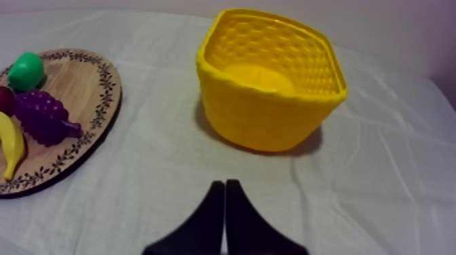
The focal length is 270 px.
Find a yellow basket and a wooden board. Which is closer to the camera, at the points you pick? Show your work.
Yellow basket: at (248, 106), depth: about 27.2 cm
Wooden board: at (83, 81), depth: about 35.9 cm
Depths: 27.2 < 35.9
Closer: yellow basket
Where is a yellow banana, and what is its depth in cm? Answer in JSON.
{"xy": [11, 138], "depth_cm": 23.8}
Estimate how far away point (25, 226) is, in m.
0.202
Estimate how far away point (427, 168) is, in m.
0.369
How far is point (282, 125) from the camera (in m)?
0.290
